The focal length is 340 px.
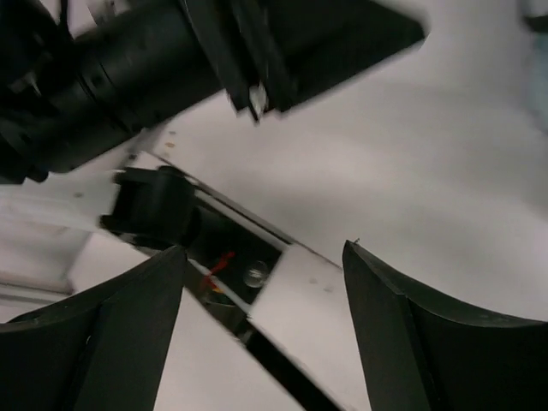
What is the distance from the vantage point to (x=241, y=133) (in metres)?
0.489

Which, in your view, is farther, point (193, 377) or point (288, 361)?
point (193, 377)

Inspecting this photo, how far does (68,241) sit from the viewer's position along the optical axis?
0.631 meters

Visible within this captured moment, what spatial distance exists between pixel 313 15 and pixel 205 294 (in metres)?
0.347

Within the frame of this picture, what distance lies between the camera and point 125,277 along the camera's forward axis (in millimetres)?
104

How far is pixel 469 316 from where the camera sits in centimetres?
6.9

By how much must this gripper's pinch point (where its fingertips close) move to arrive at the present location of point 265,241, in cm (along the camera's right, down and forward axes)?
(-0.6, 1.9, 24.1)

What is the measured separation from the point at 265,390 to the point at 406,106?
12.64 inches

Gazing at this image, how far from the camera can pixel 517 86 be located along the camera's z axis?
0.298 metres

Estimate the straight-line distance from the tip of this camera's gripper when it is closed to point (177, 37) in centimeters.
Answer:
10.3

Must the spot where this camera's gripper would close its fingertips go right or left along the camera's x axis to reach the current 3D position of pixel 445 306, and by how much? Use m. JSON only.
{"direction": "right", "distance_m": 0.045}

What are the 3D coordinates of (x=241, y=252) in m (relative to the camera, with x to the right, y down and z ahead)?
(-0.041, 0.053, 0.405)

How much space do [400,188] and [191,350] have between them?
29.7 cm

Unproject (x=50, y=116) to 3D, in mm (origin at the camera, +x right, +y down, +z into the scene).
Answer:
(-110, -44, 163)

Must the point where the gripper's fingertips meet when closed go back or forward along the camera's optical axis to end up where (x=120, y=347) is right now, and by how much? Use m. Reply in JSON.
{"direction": "back", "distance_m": 0.061}

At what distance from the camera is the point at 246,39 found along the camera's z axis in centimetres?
13.5

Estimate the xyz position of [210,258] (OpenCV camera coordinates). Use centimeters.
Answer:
(-8.0, 6.1, 41.3)

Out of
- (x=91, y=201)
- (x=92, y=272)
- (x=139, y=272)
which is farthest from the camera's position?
(x=92, y=272)

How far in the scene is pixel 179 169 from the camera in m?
0.548

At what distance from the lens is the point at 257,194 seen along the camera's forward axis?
429mm

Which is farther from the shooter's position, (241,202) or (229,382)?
(241,202)

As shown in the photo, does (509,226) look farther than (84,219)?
No

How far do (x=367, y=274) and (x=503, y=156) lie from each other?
9.70 inches

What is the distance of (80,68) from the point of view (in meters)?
0.154

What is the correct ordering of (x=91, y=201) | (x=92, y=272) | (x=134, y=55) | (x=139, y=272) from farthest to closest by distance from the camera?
(x=92, y=272) > (x=91, y=201) > (x=134, y=55) > (x=139, y=272)

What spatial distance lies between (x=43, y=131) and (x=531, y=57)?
38.3 cm

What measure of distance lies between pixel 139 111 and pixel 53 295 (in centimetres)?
56.3
